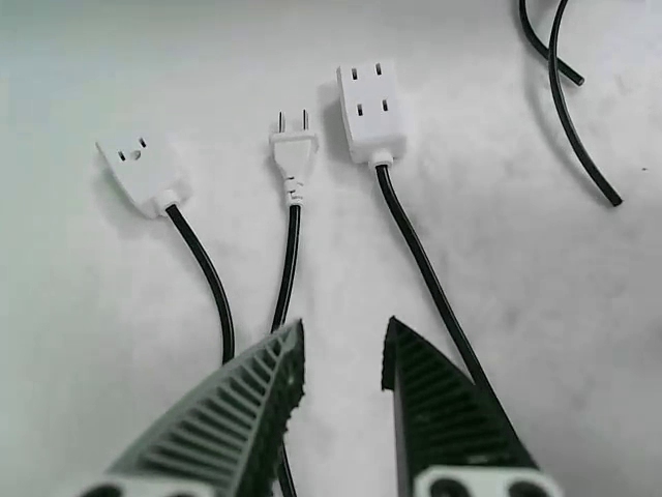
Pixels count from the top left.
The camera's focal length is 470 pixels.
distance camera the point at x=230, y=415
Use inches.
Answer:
Close to 3.7 in.
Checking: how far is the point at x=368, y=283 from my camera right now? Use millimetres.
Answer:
Its depth is about 190 mm.
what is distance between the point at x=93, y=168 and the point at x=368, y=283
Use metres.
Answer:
Somewhere around 0.143 m.
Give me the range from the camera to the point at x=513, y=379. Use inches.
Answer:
6.7 in or so.
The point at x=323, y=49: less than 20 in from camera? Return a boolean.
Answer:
true
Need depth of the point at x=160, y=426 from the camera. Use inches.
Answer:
It's about 3.6 in away.
